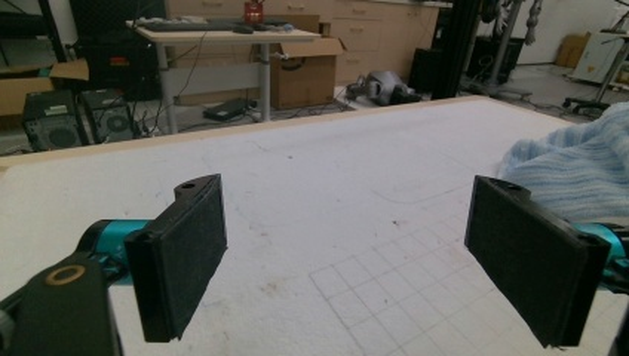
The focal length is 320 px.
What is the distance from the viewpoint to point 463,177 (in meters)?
0.369

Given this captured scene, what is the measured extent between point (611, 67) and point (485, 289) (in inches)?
156.88

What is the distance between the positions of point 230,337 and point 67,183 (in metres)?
0.239

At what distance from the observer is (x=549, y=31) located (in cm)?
380.5

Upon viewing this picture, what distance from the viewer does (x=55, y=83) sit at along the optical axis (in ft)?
6.665

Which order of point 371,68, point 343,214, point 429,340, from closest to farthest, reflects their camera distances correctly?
point 429,340 → point 343,214 → point 371,68

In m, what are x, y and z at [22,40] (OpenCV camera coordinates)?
(-2.030, -0.952, 2.236)

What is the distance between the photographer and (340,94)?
106.85 inches

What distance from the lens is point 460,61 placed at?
1.567 m

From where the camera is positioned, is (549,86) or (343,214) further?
(549,86)

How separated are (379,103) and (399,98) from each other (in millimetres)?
168

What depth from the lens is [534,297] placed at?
0.229 feet

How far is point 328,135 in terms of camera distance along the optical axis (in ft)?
1.489

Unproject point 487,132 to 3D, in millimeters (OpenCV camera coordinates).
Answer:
(285, -72, 523)

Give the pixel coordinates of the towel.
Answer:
[571, 162]

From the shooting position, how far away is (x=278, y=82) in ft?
7.641

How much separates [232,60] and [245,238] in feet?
6.641

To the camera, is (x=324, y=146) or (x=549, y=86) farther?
(x=549, y=86)
